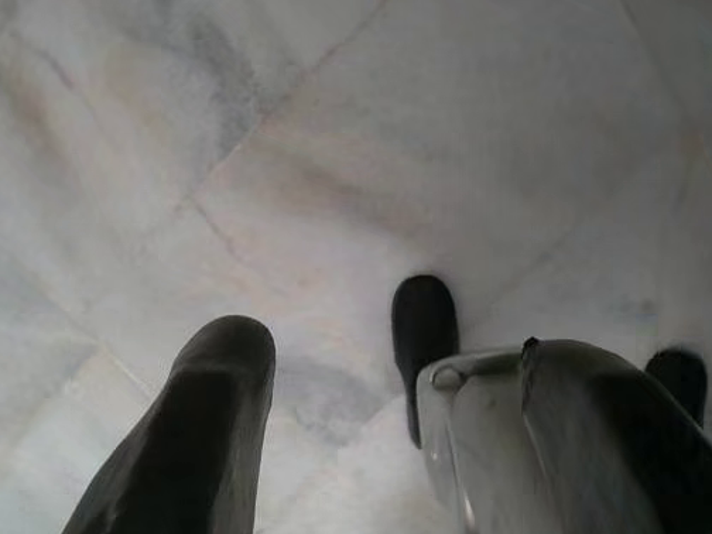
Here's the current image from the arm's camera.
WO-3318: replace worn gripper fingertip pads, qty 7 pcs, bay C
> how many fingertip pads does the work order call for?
7 pcs
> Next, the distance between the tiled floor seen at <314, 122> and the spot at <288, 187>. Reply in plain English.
approx 77 millimeters
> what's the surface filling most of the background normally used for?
Walking or standing on
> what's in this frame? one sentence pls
A view down onto a pale, marble-like tiled floor, with dark gripper fingers at the bottom edge and a couple of dark rounded shapes beside them.
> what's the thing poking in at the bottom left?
It's a dark gripper finger with a rounded tip.
